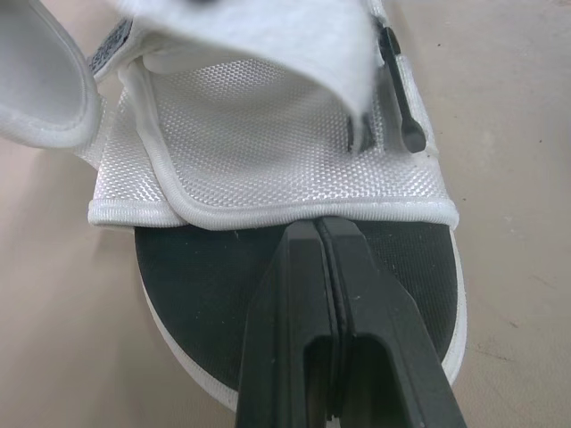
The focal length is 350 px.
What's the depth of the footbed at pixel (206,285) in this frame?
about 3.8 inches
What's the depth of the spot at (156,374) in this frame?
about 3.6 inches
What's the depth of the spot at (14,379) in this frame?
about 3.7 inches
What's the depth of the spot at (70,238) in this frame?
about 4.7 inches
